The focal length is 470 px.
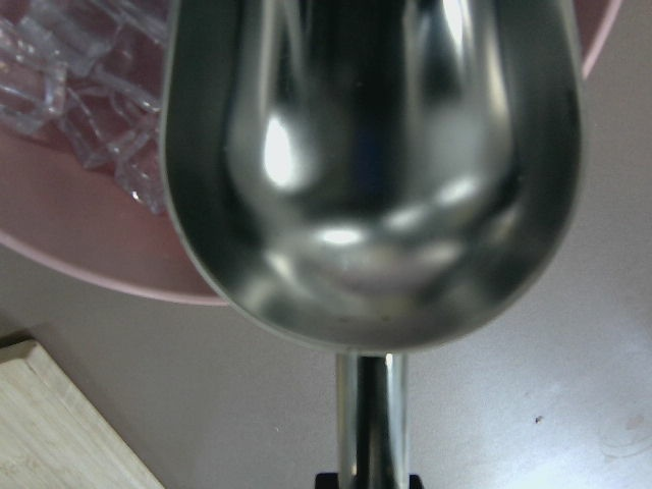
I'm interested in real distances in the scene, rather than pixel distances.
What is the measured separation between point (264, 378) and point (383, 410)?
206mm

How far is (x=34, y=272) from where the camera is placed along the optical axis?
0.790 feet

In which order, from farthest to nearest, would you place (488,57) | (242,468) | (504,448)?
(504,448)
(242,468)
(488,57)

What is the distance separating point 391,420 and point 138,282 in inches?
3.42

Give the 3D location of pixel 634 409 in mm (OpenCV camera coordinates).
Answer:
(238, 129, 363)

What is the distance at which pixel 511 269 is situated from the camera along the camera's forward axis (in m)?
0.117

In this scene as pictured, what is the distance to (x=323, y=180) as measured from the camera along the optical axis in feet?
0.396

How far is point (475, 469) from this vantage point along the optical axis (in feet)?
1.223

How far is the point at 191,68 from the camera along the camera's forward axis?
0.110m

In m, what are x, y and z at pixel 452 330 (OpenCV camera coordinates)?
(0.031, 0.022, 0.116)

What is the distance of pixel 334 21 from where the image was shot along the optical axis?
0.380 feet

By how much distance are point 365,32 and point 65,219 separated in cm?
10.7

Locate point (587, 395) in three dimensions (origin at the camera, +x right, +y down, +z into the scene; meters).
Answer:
(0.192, 0.113, 0.348)

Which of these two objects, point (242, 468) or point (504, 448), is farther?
point (504, 448)

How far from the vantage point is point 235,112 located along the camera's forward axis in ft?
0.381

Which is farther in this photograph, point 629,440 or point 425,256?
point 629,440

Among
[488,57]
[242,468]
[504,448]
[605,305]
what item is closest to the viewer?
[488,57]

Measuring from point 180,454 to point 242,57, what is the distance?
0.290 metres

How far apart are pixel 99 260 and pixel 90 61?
0.203ft

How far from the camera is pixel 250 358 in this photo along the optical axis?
0.942 feet

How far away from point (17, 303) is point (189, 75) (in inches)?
8.01

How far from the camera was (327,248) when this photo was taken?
119 mm

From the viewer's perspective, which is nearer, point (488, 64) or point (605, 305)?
point (488, 64)
